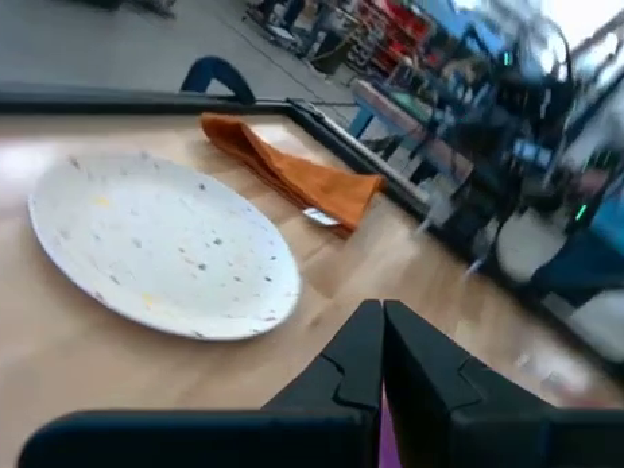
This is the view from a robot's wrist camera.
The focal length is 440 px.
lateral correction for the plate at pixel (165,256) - Left: 5.6 in.
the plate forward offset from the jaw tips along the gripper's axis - 7.5 in.
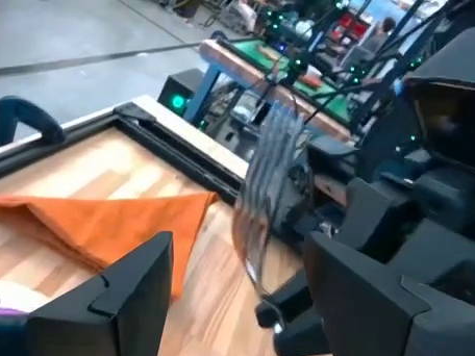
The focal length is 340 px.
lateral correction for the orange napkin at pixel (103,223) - Left: 5.5 in.
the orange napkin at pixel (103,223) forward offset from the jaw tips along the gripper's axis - 10.1 in.
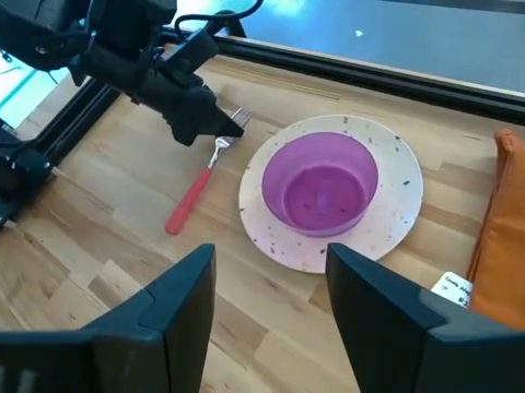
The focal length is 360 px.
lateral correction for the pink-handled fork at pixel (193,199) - Left: 2.9 in.
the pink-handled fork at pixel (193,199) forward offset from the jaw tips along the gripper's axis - 14.1 in.
